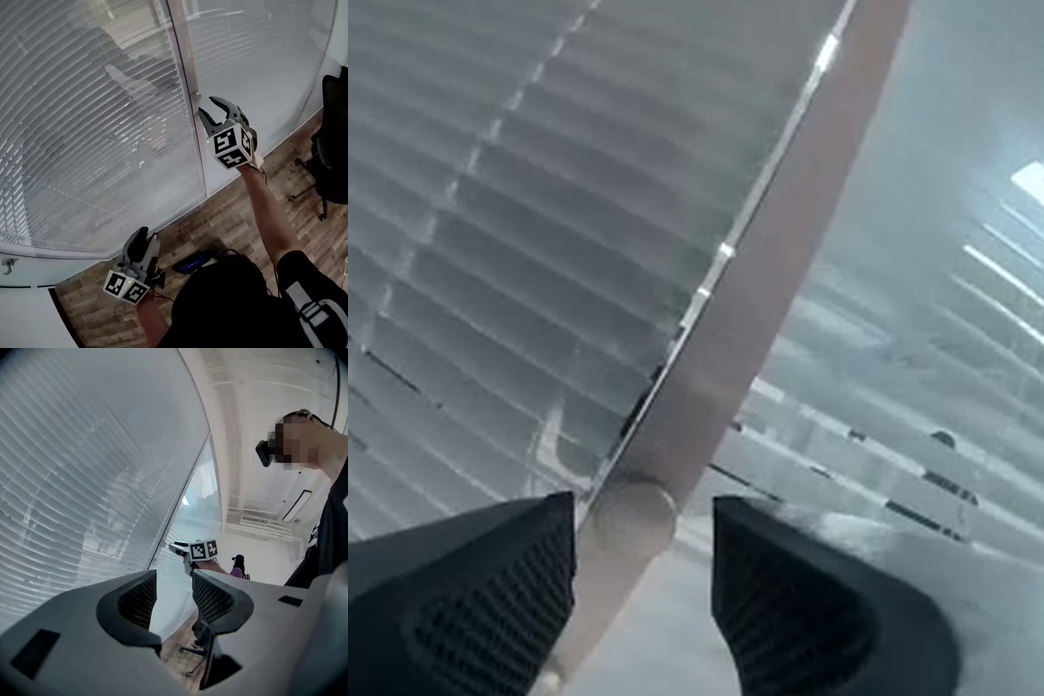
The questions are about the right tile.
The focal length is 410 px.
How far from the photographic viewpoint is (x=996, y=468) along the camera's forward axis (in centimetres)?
19.0

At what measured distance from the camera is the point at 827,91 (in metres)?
0.20

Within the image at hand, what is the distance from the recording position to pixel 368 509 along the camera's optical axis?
0.579ft

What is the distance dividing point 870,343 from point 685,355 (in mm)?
86

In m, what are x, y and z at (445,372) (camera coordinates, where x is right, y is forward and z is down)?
(-0.127, 0.186, 0.015)

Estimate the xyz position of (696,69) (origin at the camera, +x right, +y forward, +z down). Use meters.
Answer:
(0.004, 0.204, -0.158)

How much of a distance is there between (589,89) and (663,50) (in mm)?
51

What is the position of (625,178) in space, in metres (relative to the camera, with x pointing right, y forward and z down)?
(-0.035, 0.198, -0.087)

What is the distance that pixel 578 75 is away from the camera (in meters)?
0.20

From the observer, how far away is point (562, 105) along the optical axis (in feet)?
0.66

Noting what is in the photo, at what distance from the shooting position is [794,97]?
0.658 feet

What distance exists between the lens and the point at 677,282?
0.19 m

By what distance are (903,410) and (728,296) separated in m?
0.10

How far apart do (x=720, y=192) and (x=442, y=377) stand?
0.561ft

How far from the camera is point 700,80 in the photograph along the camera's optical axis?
203 millimetres

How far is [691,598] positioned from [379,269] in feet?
0.77

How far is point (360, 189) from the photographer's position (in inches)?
7.48

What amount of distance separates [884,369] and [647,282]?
0.12m
